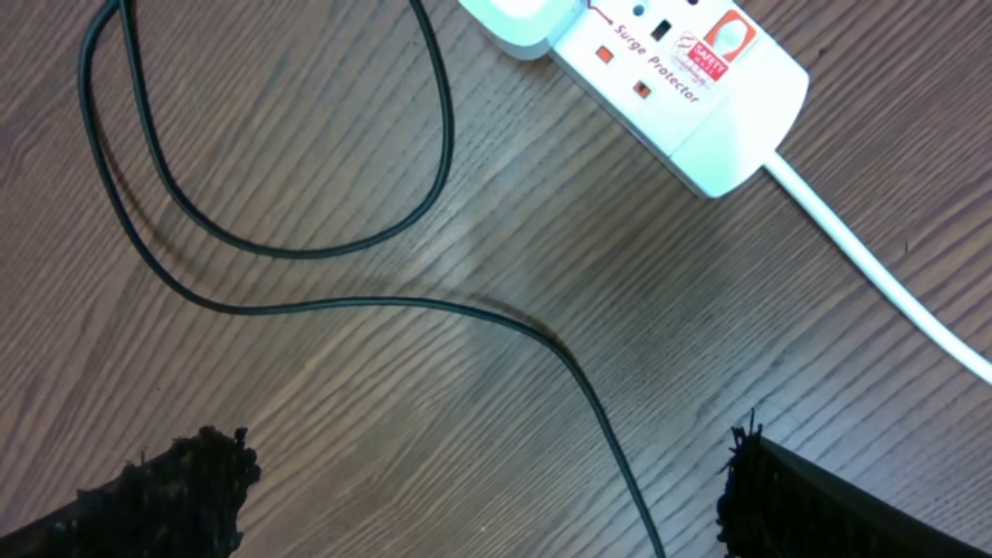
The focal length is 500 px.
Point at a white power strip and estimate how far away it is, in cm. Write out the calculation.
Location: (676, 61)
Edges: (724, 194), (808, 80)
Size in pixels = sqrt((808 - 724)^2 + (194 - 80)^2) = 142 px
Actual size: about 5.8 cm
Distance from the camera = focal length * actual size / size in pixels = 500 * 5.8 / 142 = 20.4 cm
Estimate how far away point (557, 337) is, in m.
0.27
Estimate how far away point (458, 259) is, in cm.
26.8
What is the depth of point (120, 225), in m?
0.29
